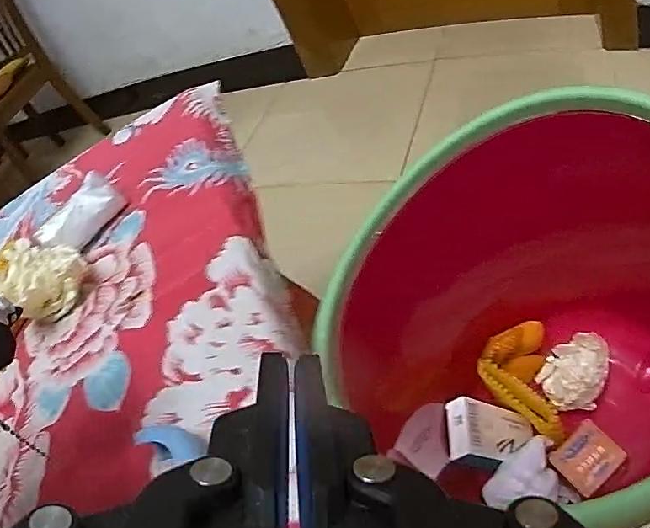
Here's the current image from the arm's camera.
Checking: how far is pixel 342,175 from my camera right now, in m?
1.196 metres
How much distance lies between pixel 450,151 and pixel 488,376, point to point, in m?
0.190 metres
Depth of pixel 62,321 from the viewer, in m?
0.304 metres
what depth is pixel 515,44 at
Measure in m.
1.272 metres
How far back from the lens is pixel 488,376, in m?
0.398 metres
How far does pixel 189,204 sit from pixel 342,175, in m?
0.887 metres
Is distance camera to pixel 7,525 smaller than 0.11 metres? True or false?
false
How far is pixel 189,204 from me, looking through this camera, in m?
0.335 metres
